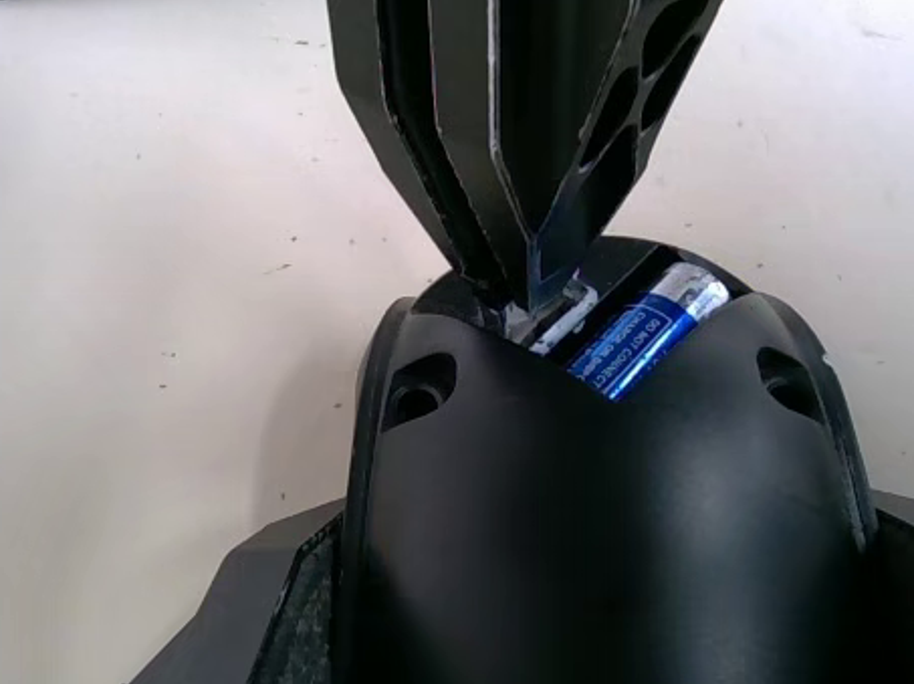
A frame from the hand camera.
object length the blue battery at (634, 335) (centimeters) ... 2
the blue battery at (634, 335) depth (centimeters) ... 10
